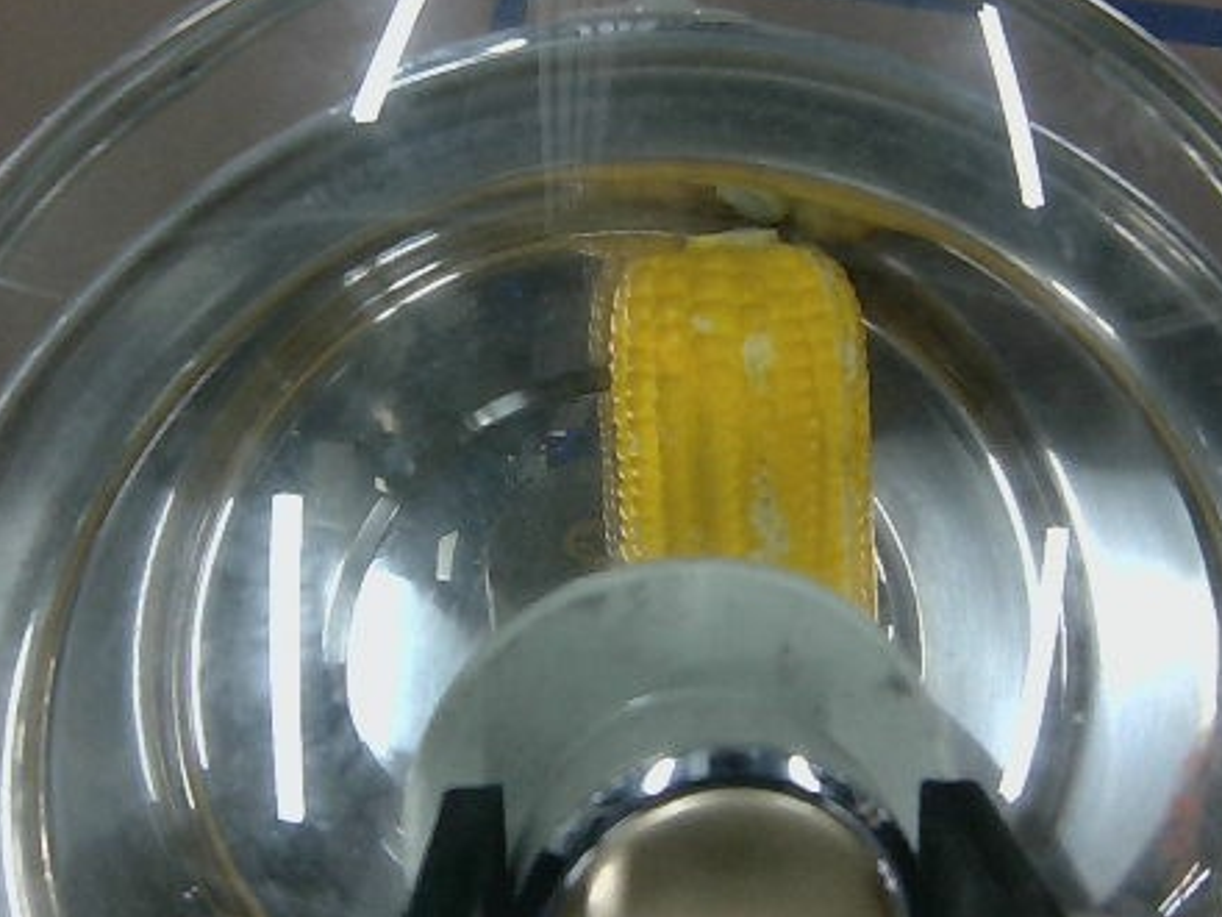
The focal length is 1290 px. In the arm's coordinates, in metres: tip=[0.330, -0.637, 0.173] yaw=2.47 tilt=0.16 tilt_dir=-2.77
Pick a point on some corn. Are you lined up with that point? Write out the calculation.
Corn: pixel (731, 329)
Spot straight below the gripper: (711, 851)
Gap right in the image ≈ 0.014 m
Gap up in the image ≈ 0.069 m
Image right, in the arm's axes = (cos(yaw), sin(yaw)) = (cos(2.47), sin(2.47)) = (-0.783, 0.622)
Image up, in the arm's axes = (-sin(yaw), cos(yaw)) = (-0.622, -0.783)
Move = gap right × image right + gap up × image up = 0.014 × (-0.783, 0.622) + 0.069 × (-0.622, -0.783) = (-0.054, -0.045) m
New position = tip + move = (0.330, -0.637) + (-0.054, -0.045) = (0.276, -0.682) m
Distance to move = √((-0.054)² + (-0.045)²) = 0.070 m
Lined up (within 0.02 m)? 0.070 ≥ 0.02, so no
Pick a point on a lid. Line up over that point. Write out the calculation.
Lid: pixel (218, 440)
Spot straight below the gripper: (711, 851)
Gap right in the image ≈ -0.071 m
Gap up in the image ≈ 0.052 m
Image right, in the arm's axes = (cos(yaw), sin(yaw)) = (cos(2.47), sin(2.47)) = (-0.783, 0.622)
Image up, in the arm's axes = (-sin(yaw), cos(yaw)) = (-0.622, -0.783)
Move = gap right × image right + gap up × image up = -0.071 × (-0.783, 0.622) + 0.052 × (-0.622, -0.783) = (0.023, -0.085) m
New position = tip + move = (0.330, -0.637) + (0.023, -0.085) = (0.353, -0.722) m
Distance to move = √(0.023² + (-0.085)²) = 0.088 m
Lined up before the move (within 0.02 m)? 0.088 ≥ 0.02, so no
